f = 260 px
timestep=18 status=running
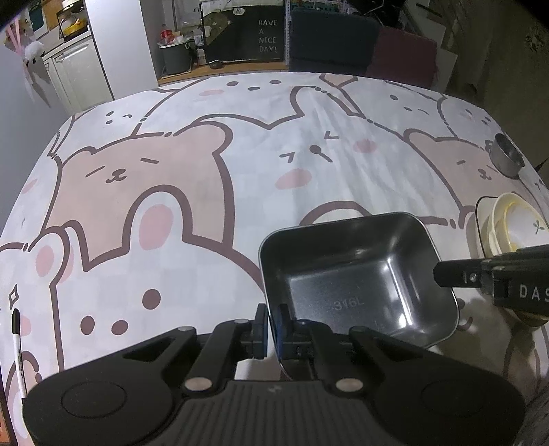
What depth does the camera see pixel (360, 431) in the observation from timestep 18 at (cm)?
Approx. 4.3 cm.
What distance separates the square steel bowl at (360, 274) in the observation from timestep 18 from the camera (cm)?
Approx. 20.8 cm.
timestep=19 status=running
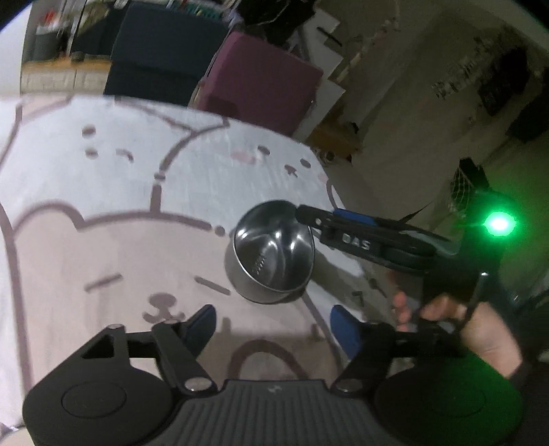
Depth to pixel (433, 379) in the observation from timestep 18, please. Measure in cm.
Approx. 5.5 cm.
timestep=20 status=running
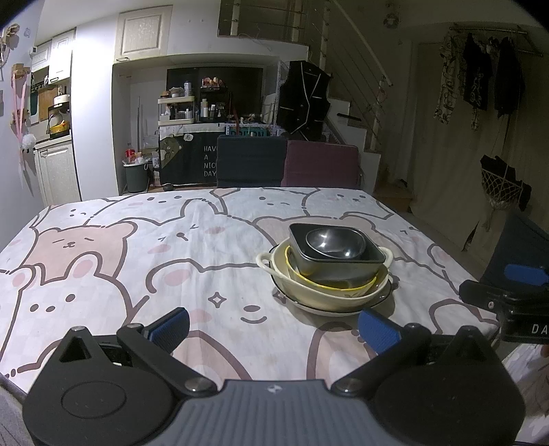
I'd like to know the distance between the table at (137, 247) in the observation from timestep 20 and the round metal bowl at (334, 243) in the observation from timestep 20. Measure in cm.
Approx. 40.4 cm.
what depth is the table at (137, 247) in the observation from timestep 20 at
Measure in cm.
Approx. 50.0 cm.
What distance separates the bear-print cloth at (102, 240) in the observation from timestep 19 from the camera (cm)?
Approx. 20.0 cm.
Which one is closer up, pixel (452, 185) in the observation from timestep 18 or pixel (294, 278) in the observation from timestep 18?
Pixel (294, 278) in the observation from timestep 18.
